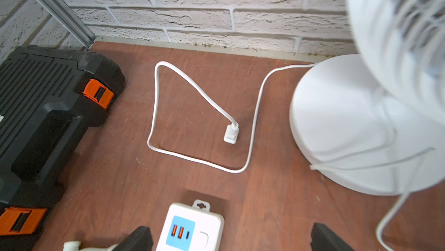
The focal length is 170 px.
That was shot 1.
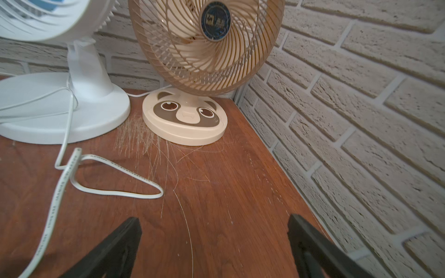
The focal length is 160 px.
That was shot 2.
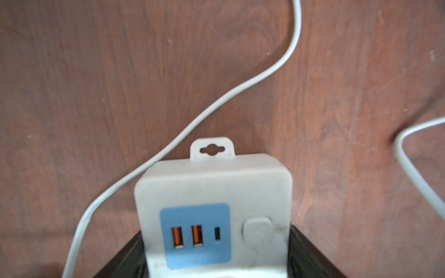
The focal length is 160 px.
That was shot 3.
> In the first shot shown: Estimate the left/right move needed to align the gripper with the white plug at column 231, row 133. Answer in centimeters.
left by 0.7
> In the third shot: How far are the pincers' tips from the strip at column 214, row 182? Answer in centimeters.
3.8
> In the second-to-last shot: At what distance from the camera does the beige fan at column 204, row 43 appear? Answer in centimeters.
26.5
